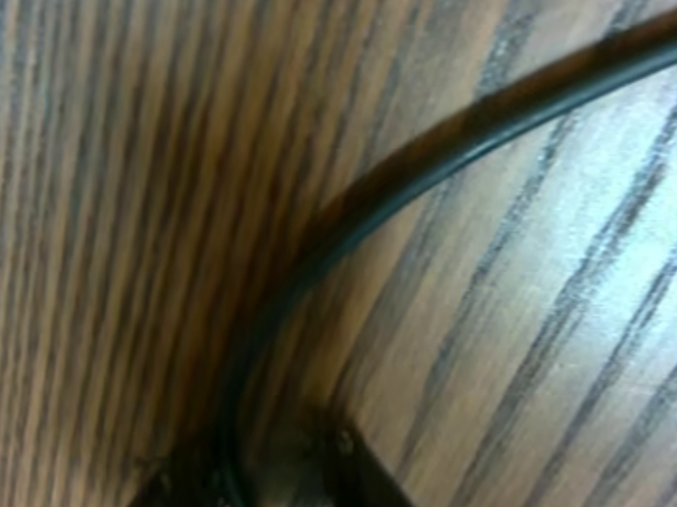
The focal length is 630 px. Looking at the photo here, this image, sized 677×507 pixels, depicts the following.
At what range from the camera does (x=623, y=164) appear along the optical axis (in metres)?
0.08

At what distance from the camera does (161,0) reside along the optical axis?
0.07 m

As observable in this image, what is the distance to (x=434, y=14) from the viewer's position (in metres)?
0.07

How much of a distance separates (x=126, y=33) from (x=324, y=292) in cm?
4.0

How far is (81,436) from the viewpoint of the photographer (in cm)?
9.3

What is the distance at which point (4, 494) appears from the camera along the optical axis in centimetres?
9.8

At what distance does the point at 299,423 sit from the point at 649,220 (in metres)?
0.05

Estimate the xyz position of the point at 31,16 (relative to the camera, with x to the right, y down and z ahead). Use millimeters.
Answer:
(-34, -27, 67)

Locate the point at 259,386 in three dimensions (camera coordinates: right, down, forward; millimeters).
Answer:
(-11, 19, 89)

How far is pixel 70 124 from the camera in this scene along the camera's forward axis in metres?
0.07

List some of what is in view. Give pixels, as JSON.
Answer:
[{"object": "cable", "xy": [450, 155]}]

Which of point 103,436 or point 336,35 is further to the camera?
point 103,436

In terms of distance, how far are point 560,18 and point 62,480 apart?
96mm

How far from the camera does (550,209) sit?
78 millimetres

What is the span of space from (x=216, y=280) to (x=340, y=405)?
0.03 meters

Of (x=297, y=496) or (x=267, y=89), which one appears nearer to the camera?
(x=267, y=89)

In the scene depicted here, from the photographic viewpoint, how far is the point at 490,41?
0.228ft
